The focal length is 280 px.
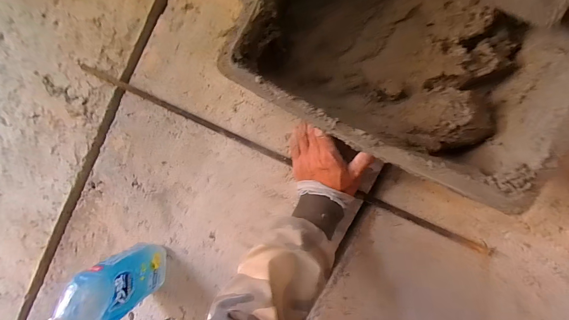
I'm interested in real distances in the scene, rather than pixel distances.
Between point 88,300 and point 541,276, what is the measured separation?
26.75 inches

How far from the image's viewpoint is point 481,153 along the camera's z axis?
39.2 cm

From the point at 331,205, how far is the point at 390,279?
0.639 feet

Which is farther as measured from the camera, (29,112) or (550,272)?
(29,112)

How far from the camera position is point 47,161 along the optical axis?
23.42 inches

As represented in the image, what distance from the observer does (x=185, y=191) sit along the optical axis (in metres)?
0.533

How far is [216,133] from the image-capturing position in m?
0.516

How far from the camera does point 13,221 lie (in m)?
0.634

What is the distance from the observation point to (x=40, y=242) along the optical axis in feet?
1.934

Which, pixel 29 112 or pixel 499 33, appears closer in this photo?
pixel 499 33

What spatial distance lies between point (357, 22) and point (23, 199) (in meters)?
0.787

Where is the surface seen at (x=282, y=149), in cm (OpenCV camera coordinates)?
(-0.4, -1.9, 49.3)

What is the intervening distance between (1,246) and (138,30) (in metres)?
0.553

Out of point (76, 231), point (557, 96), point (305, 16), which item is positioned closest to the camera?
point (557, 96)

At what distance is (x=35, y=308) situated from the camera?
58.8 centimetres

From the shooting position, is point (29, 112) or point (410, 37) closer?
point (410, 37)

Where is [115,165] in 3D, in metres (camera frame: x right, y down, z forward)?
(-0.335, 0.011, 0.550)

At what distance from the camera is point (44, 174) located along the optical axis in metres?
0.582

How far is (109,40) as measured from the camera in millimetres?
550

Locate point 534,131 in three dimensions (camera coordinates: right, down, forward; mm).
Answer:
(297, -34, 330)

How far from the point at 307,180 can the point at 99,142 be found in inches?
17.05

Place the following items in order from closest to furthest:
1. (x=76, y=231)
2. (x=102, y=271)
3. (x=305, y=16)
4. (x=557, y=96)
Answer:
(x=557, y=96), (x=102, y=271), (x=305, y=16), (x=76, y=231)

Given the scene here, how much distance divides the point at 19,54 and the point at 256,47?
0.565 m
